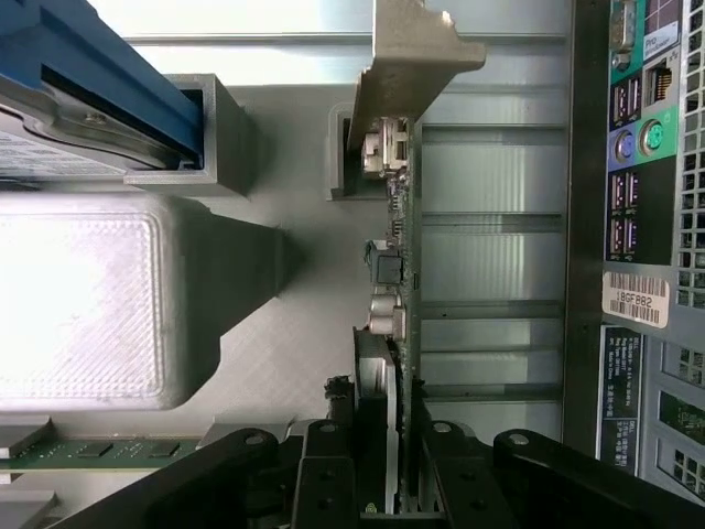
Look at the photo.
> In this image, which is closer: point (130, 508) or the gpu seen at (399, 276)? Format: JSON
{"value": "point (130, 508)"}
> Let me check the distance from the gpu seen at (399, 276) to point (690, 131). Report lengths in centimeters. Format: JSON
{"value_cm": 10.3}
> What's the straight distance from point (614, 457) over to point (614, 200)? Report lengths in centimeters. Format: JSON
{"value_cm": 11.2}
